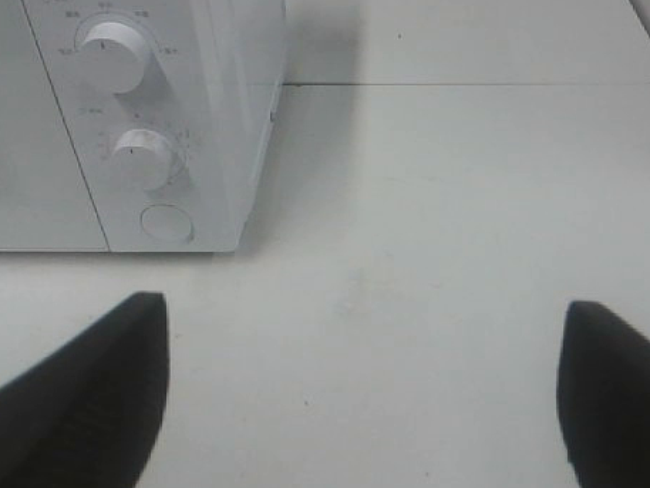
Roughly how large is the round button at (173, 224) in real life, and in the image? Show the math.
Real size: about 3.5 cm
Edges: (141, 224), (192, 224)
Size in the image = 192 - 141 = 51 px
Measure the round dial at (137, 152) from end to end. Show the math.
Real size: about 3.9 cm
Edges: (121, 136), (167, 182)
Size in the image = sqrt((167 - 121)^2 + (182 - 136)^2) = 65 px
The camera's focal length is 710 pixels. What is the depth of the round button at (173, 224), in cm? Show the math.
Distance = focal length * real size / size in the image = 710 * 3.5 / 51 = 48.7 cm
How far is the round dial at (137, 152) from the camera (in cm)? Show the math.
Distance = focal length * real size / size in the image = 710 * 3.9 / 65 = 42.6 cm
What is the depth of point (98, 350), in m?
0.092
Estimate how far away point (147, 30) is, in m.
0.392
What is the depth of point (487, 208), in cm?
54.3
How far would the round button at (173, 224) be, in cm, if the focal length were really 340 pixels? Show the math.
Distance = focal length * real size / size in the image = 340 * 3.5 / 51 = 23.3 cm
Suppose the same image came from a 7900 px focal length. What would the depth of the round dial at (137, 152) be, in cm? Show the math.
Distance = focal length * real size / size in the image = 7900 * 3.9 / 65 = 474.0 cm
